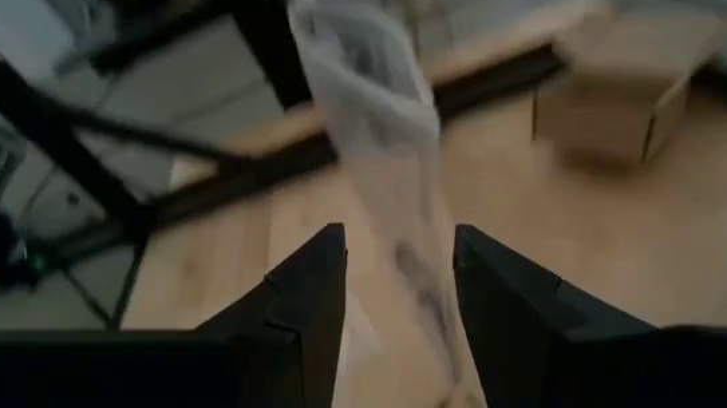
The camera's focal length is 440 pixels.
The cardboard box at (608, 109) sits 13.8 inches from the gripper's fingertips.
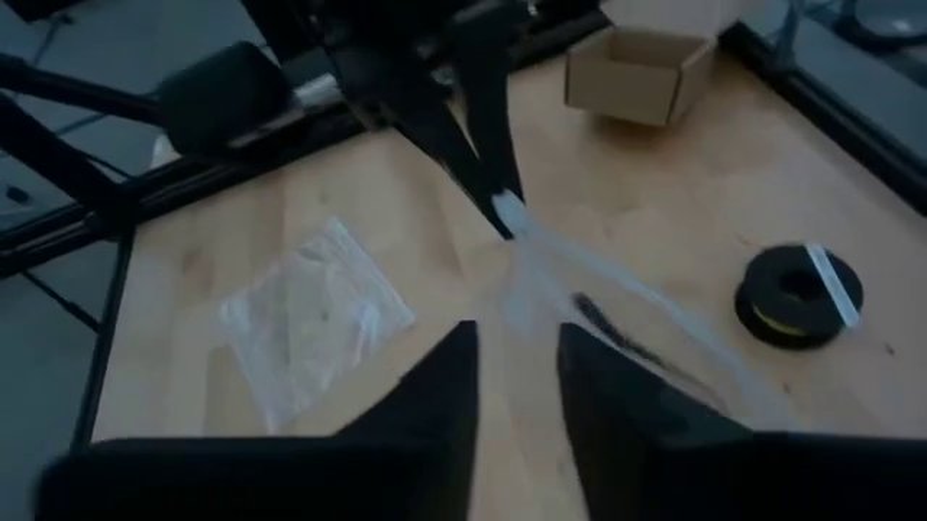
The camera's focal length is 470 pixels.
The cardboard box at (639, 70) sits 14.5 inches from the gripper's fingertips.
